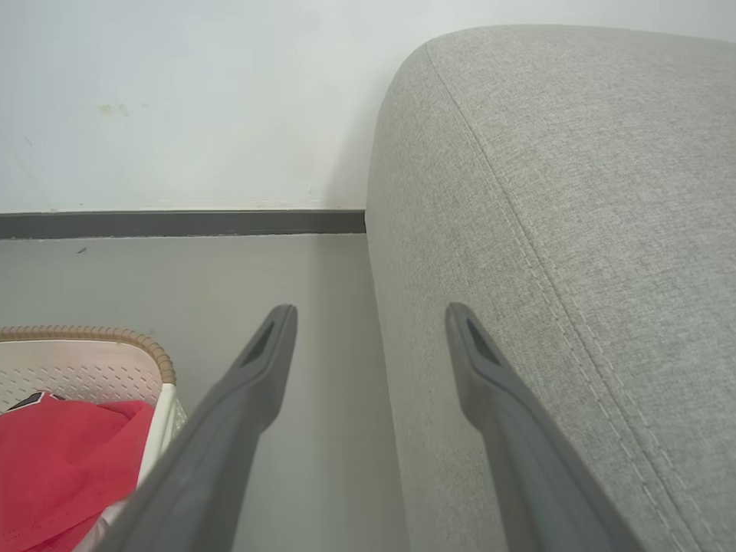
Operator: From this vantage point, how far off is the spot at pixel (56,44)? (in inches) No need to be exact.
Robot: 17 inches
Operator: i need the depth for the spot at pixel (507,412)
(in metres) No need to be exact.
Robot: 0.07 metres
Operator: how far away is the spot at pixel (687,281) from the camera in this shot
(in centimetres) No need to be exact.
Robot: 13 centimetres
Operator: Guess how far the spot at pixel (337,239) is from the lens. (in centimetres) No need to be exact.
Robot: 63 centimetres
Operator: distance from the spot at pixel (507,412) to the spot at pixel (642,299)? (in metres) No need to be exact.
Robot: 0.10 metres
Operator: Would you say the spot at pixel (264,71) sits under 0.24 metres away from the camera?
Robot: No
